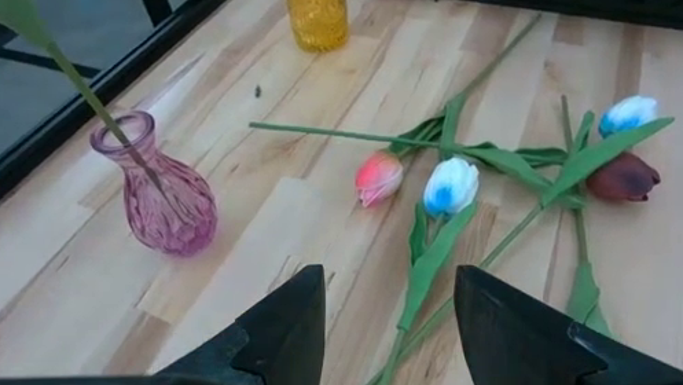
Depth estimate for the point at (x=532, y=211), please.
Options: 33.4 cm | 18.8 cm
Answer:
33.4 cm
Which one is farther, camera-wise: the point at (x=518, y=279) or the point at (x=272, y=124)?
Options: the point at (x=272, y=124) | the point at (x=518, y=279)
Answer:
the point at (x=272, y=124)
Depth of the point at (x=18, y=99) from the viewer?
Options: 126.1 cm | 200.3 cm
Answer:
200.3 cm
I want to know how far the point at (x=282, y=24) is from the camera.
Options: 109.0 cm | 13.5 cm | 27.1 cm | 54.3 cm
Answer:
54.3 cm
So how far away from us is the loose tulips located at (x=451, y=184) in this picture?
Options: 31.9 cm | 82.5 cm | 132.8 cm | 51.3 cm
Answer:
31.9 cm
